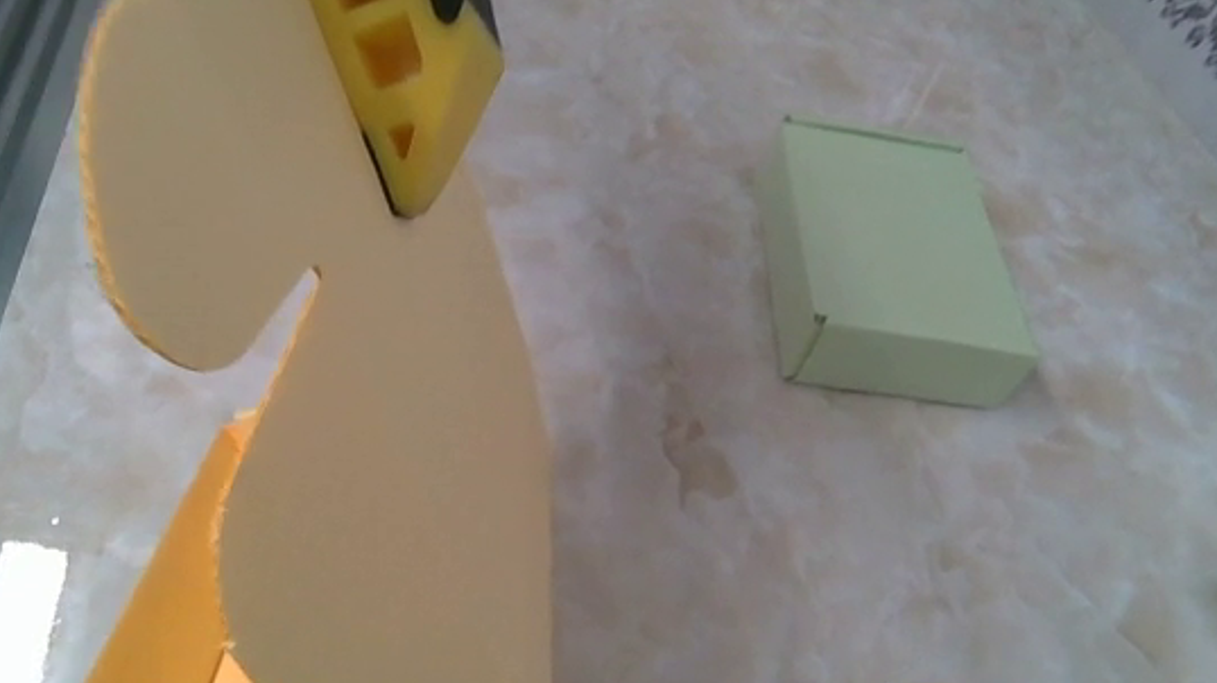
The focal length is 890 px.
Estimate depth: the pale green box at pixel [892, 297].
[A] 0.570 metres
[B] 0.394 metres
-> B
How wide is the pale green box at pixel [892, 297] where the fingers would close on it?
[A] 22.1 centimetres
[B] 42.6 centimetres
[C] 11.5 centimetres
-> C
